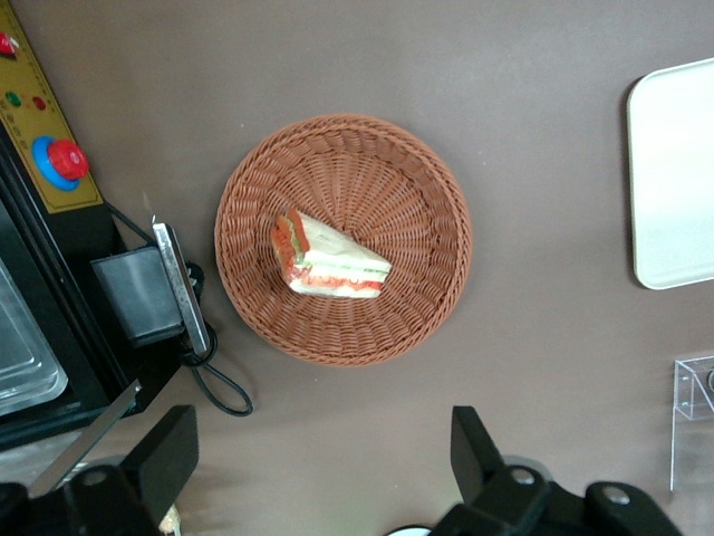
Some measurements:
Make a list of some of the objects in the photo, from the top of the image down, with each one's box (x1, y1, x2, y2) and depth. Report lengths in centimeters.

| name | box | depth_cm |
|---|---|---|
| white tray | [628, 59, 714, 289] | 50.7 |
| brown wicker basket | [215, 115, 472, 366] | 51.3 |
| sandwich | [271, 209, 392, 298] | 42.8 |
| clear plastic container | [0, 259, 68, 415] | 47.4 |

